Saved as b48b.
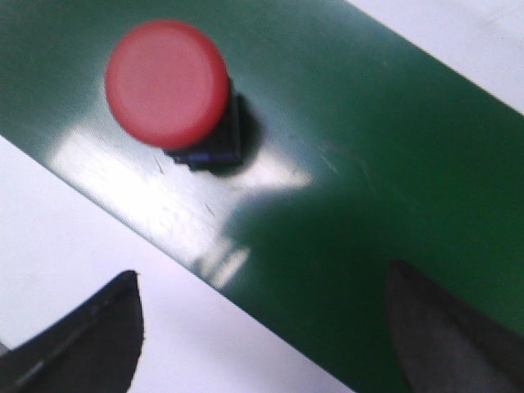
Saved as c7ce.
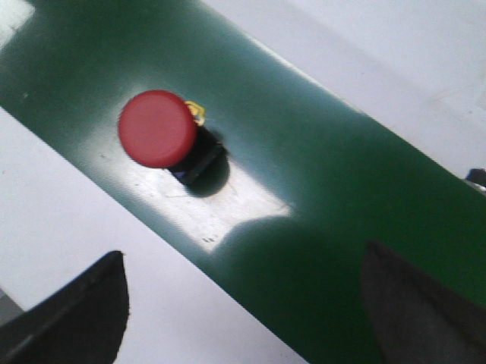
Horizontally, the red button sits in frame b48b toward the left.
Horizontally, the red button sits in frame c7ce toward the left.
